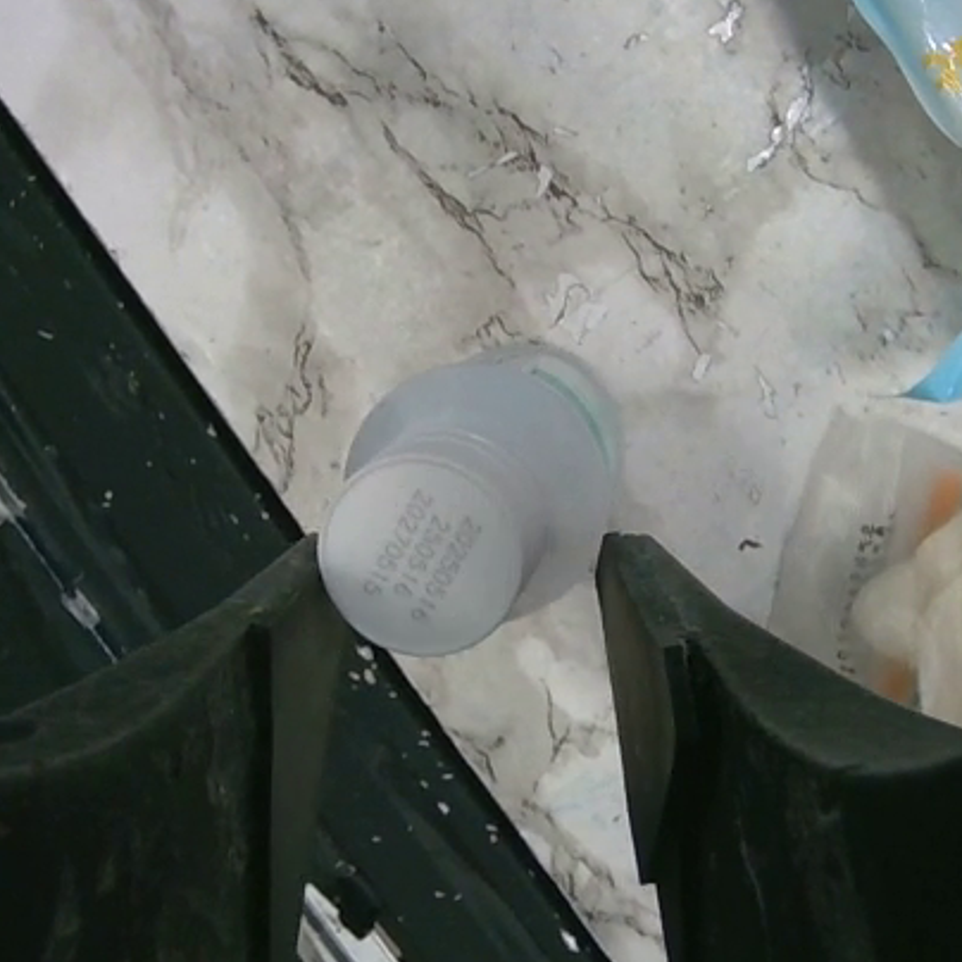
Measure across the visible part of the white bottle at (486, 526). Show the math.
Actual span ≈ 4.2 cm
Edges: (407, 381), (532, 608)
Span in the image = √((532 - 407)² + (608 - 381)²) = 259 px
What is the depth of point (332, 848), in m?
0.250
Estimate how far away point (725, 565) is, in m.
0.218
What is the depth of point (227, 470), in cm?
23.8
